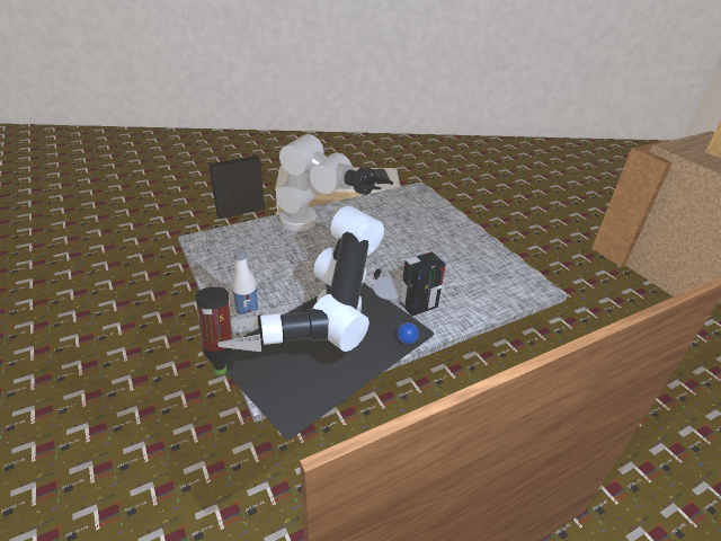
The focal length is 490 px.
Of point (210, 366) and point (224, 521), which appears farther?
point (210, 366)

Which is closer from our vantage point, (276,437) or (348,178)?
(348,178)

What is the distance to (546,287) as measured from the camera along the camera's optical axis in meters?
1.537

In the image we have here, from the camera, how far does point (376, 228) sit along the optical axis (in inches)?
50.37

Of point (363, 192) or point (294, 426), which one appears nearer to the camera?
point (294, 426)

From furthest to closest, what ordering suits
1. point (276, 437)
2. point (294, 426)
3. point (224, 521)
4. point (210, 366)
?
point (210, 366)
point (276, 437)
point (224, 521)
point (294, 426)

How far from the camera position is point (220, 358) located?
1098mm

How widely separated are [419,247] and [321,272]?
0.485 metres

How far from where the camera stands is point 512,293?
59.39 inches

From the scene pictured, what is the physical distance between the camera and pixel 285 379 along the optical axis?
120.9 centimetres

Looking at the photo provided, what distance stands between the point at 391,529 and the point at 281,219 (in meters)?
1.083

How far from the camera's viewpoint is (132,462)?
1804mm

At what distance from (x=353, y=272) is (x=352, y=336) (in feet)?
0.529

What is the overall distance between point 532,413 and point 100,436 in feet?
5.407

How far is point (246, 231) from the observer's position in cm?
171.9

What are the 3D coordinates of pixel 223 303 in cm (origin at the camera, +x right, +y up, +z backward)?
(-28.8, -7.0, -103.9)

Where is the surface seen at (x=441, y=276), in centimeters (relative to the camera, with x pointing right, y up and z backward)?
(22.3, -1.7, -136.7)

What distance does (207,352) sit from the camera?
1086 mm

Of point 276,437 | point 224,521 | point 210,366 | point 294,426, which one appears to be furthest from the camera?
point 210,366

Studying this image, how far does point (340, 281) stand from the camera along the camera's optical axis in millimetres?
1188

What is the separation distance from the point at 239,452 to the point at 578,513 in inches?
48.02

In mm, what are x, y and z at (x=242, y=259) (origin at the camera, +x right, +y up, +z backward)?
(-294, 27, -1232)

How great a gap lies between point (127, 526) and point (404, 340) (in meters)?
1.150
